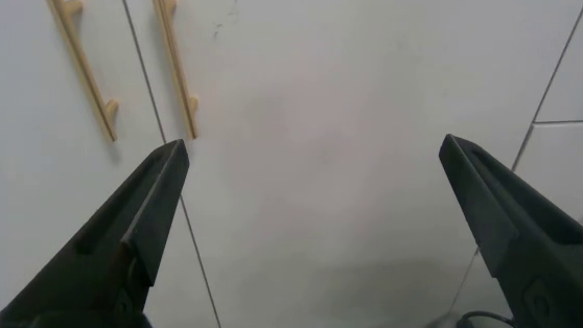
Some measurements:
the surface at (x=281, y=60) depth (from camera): 0.31 m.
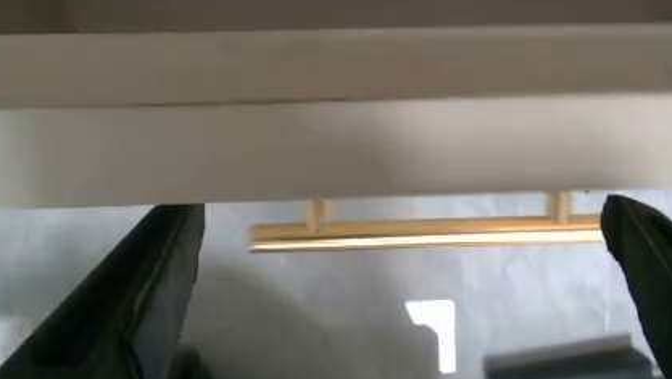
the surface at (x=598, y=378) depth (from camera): 0.65 m.
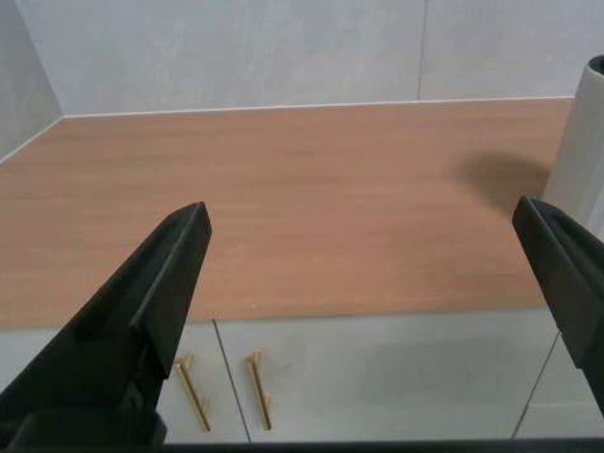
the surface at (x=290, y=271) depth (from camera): 0.46 m.
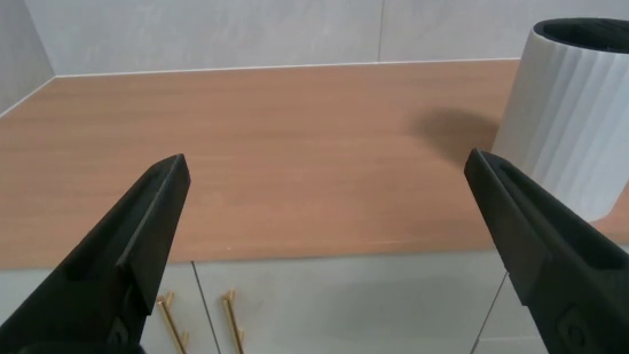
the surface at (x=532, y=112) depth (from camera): 0.43 m.
